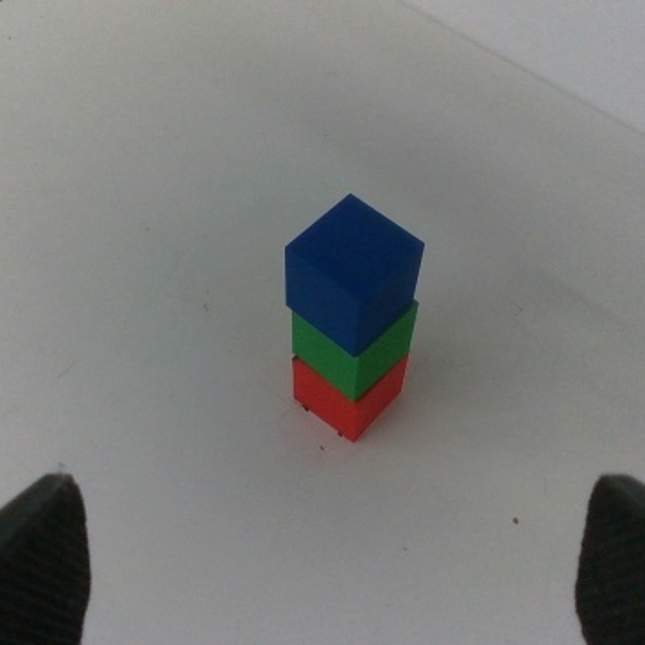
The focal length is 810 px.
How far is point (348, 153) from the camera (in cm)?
63.4
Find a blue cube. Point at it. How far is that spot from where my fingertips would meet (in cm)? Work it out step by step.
Where the fingertips would meet: at (335, 536), depth ~ 11.9 cm
Blue cube: at (355, 253), depth ~ 39.3 cm
Ahead = object depth - fingertip depth = 39.3 - 11.9 = 27.4 cm
Right of the fingertips ~ 2.5 cm
Down from the fingertips ~ -6.4 cm
Total distance = sqrt(ahead**2 + right**2 + down**2) = sqrt(27.4**2 + 2.5**2 + (-6.4)**2) = 28.2 cm
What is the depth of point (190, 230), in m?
0.594
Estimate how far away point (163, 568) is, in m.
0.465
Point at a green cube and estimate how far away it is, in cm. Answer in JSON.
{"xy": [352, 373], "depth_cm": 43.5}
